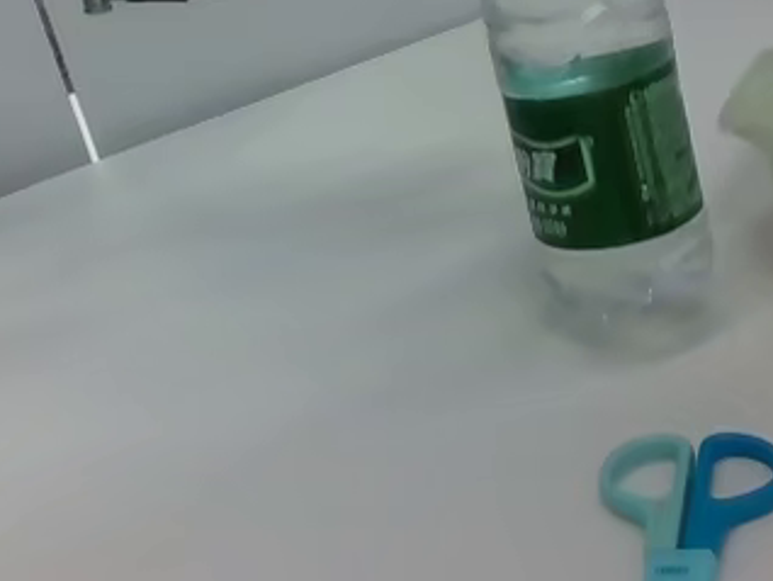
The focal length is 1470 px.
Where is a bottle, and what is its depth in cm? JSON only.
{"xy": [574, 15], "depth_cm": 47.3}
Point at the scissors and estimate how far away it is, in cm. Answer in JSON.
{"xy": [689, 526], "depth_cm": 40.4}
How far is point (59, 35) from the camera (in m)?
0.880
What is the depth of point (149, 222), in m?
0.764
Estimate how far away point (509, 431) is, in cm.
48.3
